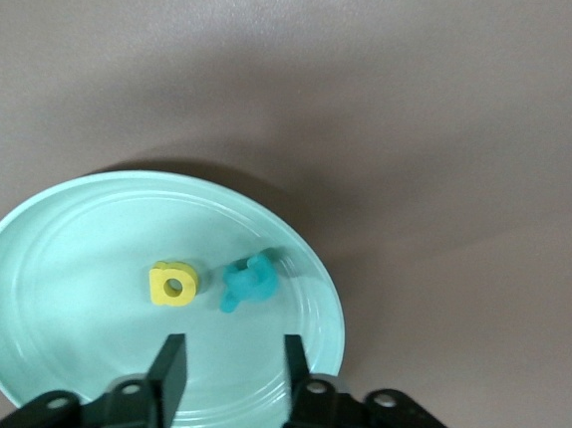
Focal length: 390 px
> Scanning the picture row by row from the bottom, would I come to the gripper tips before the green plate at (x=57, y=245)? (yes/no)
Yes.
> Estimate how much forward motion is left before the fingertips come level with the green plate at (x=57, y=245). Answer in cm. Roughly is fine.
4cm more.
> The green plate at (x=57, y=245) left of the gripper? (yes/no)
Yes.
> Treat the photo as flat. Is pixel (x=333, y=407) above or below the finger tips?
Pixel (x=333, y=407) appears below the finger tips in the photo.
